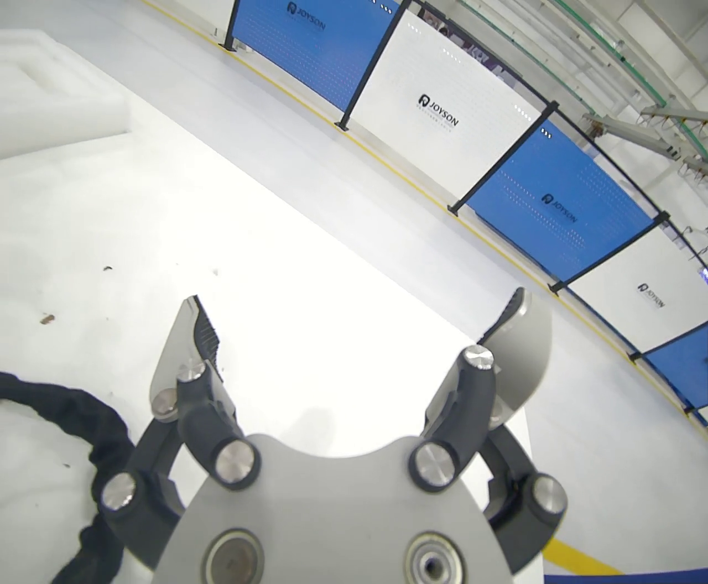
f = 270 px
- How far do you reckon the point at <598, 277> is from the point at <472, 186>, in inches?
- around 68 in
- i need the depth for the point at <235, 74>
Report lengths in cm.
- around 229 cm
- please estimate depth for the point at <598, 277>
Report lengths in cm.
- around 265 cm
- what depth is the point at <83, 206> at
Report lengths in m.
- around 0.25 m
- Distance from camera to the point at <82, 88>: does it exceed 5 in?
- yep
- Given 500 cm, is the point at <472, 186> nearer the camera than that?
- yep
